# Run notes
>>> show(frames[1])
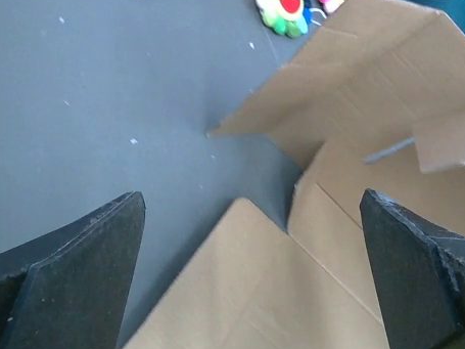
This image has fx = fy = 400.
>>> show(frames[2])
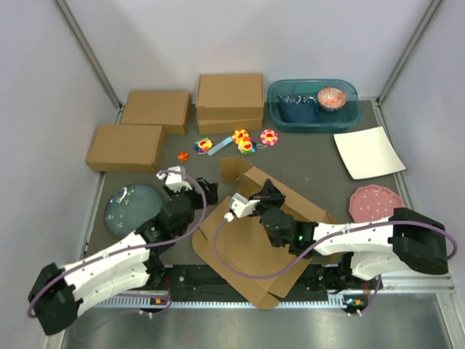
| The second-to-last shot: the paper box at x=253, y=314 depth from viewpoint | 29.3 cm |
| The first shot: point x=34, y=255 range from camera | 9.1 cm |
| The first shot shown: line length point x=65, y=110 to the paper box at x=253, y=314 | 19.6 cm |
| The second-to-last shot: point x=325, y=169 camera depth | 34.2 cm |
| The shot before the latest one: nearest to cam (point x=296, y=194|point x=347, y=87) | Point x=347, y=87 |
